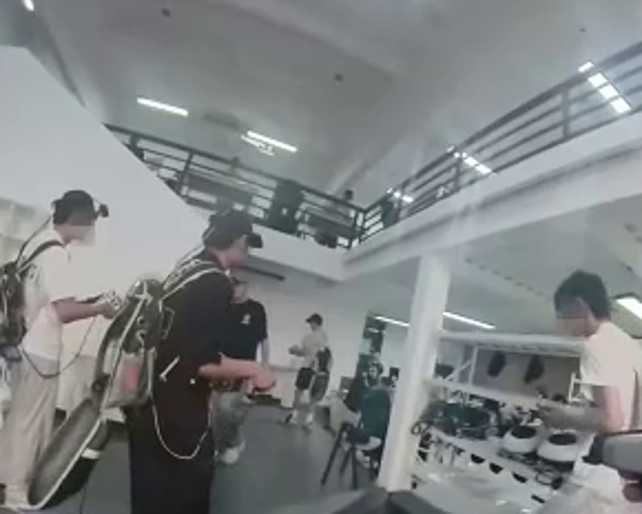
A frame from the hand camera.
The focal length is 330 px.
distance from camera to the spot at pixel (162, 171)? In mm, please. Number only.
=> 5186
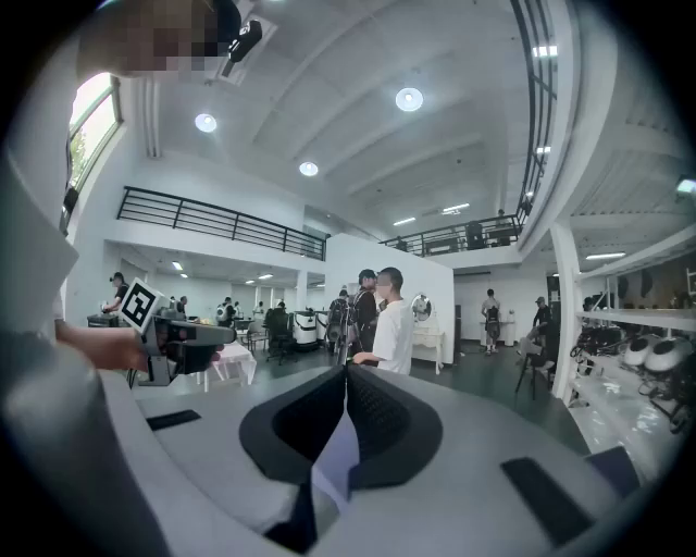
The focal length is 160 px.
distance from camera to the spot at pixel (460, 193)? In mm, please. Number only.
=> 5354
